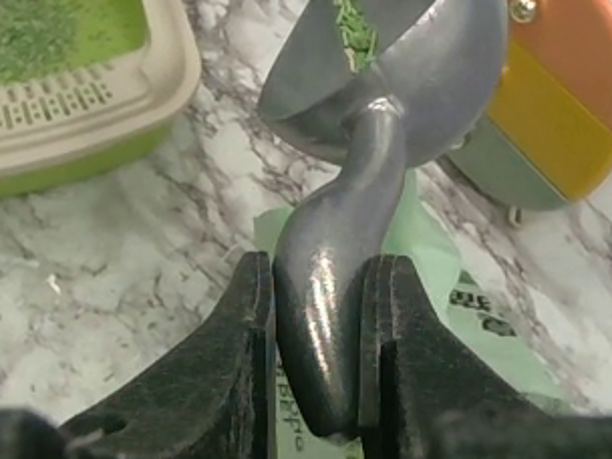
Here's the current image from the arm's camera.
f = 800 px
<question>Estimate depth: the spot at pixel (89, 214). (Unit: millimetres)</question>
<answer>648 mm or so.</answer>
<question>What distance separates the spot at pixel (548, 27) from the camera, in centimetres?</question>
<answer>It's roughly 53.8 cm from the lens.</answer>
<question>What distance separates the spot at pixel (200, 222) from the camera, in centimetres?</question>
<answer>Looks like 65.7 cm.</answer>
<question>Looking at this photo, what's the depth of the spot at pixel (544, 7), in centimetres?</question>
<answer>About 53.3 cm.</answer>
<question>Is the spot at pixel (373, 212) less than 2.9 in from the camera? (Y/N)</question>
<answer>N.</answer>
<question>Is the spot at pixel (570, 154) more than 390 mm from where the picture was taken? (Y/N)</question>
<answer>Y.</answer>
